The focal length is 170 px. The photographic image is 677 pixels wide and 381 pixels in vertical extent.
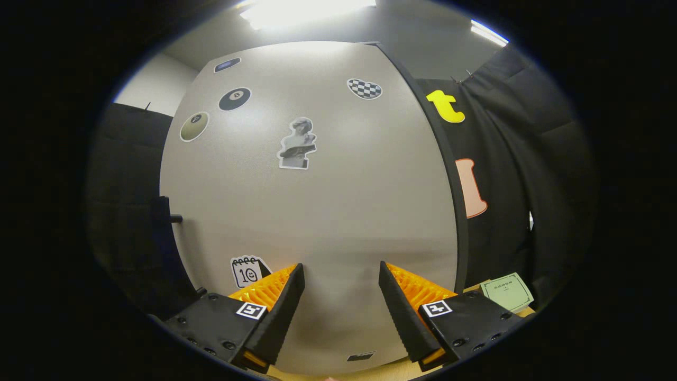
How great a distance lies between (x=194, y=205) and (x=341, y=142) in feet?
0.641

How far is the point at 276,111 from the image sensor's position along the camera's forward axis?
186mm

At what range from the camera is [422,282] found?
0.097 meters

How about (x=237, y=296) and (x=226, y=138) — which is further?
(x=226, y=138)

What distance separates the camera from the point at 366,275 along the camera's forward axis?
16.5 centimetres

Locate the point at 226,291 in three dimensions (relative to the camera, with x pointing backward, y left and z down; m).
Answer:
(-0.124, 0.125, 0.122)

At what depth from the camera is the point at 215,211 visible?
143 millimetres

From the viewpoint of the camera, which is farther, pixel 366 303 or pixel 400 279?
pixel 366 303

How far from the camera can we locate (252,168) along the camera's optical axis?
0.164 metres

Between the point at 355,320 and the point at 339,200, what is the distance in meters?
0.168

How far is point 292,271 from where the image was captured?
0.128m

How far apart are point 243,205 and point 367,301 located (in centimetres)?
18.3

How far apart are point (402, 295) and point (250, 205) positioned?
0.526ft

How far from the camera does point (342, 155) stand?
0.191 meters

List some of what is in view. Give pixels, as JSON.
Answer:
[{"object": "green-and-white booklet", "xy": [506, 291]}]

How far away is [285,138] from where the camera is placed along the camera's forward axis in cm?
18.0

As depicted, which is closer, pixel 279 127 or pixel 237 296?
pixel 237 296

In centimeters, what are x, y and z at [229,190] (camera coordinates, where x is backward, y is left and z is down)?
(-15.3, 11.7, -0.5)
